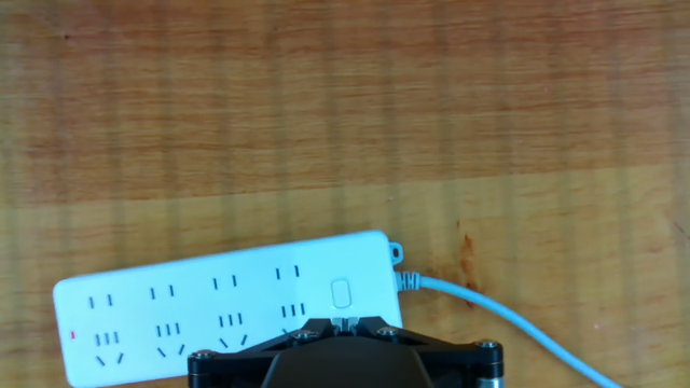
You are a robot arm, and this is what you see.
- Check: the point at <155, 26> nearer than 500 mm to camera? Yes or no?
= yes
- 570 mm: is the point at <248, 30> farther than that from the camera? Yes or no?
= no
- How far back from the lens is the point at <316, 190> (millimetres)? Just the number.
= 350
